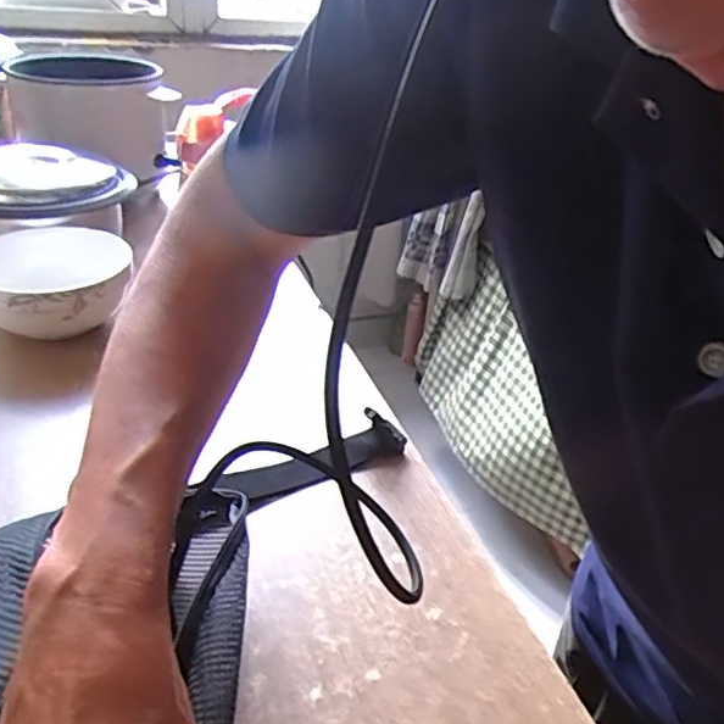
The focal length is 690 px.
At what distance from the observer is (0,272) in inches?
26.88

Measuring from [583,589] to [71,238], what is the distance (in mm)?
624

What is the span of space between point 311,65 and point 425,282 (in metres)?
1.386

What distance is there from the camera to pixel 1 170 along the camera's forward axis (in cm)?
76.3

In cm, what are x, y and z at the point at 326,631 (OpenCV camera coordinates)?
(-2.3, 17.4, 44.7)

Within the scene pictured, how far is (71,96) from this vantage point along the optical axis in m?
0.902

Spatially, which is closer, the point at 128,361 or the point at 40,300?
the point at 128,361

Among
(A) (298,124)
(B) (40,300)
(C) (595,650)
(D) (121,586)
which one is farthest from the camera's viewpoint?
(B) (40,300)

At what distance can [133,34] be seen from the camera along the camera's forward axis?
1.435 meters

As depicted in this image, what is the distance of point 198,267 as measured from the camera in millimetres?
332

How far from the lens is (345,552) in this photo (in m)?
0.507

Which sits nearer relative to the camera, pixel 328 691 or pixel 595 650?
pixel 328 691

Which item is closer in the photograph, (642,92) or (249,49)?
(642,92)

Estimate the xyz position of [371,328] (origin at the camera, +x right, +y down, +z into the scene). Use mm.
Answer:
(28, -103, 2124)

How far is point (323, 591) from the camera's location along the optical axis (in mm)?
473

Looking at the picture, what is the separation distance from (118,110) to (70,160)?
6.36 inches

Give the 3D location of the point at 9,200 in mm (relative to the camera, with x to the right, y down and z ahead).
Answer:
(-367, -168, 720)

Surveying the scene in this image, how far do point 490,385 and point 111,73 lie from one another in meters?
0.940

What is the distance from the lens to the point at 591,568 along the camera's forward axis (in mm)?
539

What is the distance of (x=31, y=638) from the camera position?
0.250 meters

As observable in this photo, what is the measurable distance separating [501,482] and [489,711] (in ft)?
3.378

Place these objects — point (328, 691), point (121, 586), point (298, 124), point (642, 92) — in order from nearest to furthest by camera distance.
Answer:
point (642, 92) < point (121, 586) < point (298, 124) < point (328, 691)

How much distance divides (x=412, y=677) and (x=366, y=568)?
3.52 inches
